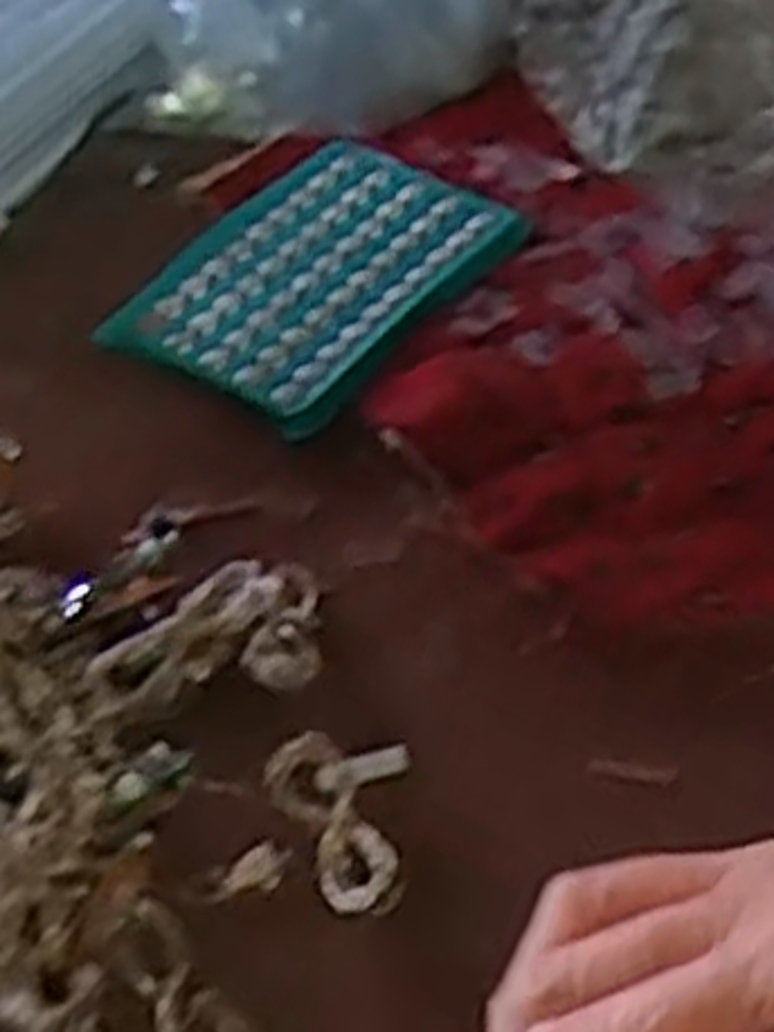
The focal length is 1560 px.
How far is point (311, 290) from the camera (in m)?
0.531
